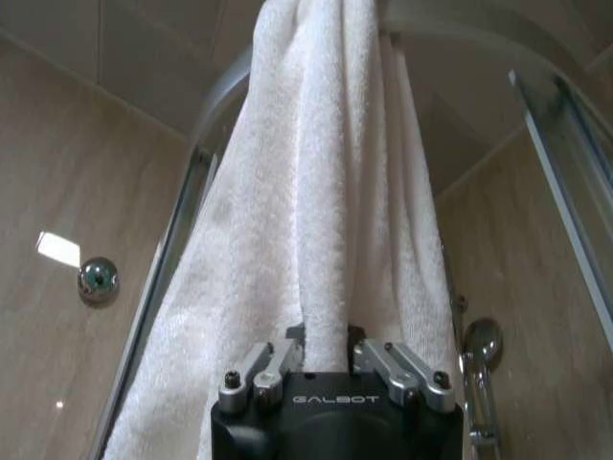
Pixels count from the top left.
### Tell me: the spot at pixel column 493, row 152 or the spot at pixel column 46, row 403, which is nearer the camera? Reply in plain English.
The spot at pixel column 46, row 403, it seems.

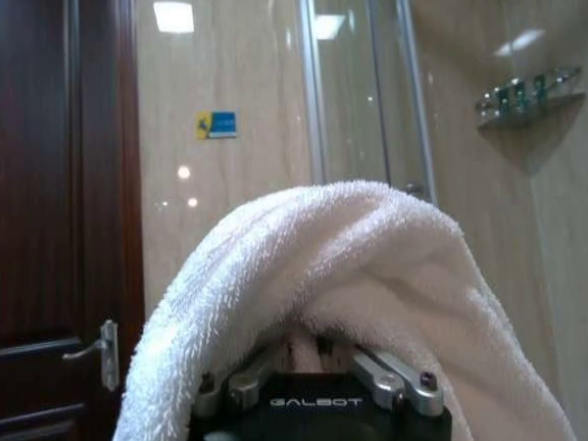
### Tell me: the spot at pixel column 146, row 163 or the spot at pixel column 566, row 164, which is nearer the camera? Reply in plain English.
The spot at pixel column 146, row 163, it seems.

